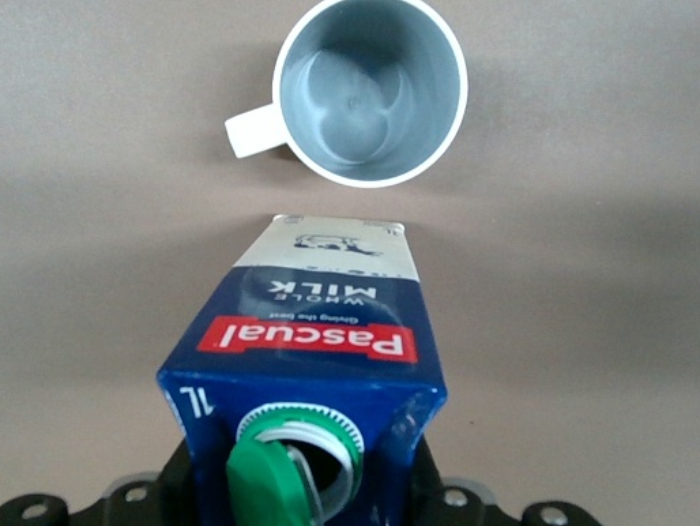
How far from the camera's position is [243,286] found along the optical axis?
0.174 m

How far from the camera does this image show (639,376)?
14.65 inches

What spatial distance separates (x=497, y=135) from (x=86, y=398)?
1.041 ft

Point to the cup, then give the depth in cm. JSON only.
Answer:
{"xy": [371, 85], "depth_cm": 31.2}

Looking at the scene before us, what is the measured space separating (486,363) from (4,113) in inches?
13.33

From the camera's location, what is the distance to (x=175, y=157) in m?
0.316

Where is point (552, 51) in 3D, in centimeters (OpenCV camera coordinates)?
(12.0, -12.6, 31.6)

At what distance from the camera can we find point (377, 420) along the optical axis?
12.4 centimetres

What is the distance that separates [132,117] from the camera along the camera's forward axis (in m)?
0.309

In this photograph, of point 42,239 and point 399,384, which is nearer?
point 399,384

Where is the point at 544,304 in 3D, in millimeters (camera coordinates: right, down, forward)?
(129, 28, 354)

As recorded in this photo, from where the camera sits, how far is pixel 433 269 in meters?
0.343

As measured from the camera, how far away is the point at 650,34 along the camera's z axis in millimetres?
318

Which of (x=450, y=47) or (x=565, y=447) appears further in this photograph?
(x=565, y=447)

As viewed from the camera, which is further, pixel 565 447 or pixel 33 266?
pixel 565 447

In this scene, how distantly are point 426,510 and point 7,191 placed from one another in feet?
1.038

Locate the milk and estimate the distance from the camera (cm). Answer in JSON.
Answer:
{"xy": [309, 344], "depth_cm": 13.8}

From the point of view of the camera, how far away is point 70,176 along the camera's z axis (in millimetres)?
314

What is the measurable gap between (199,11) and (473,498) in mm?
289
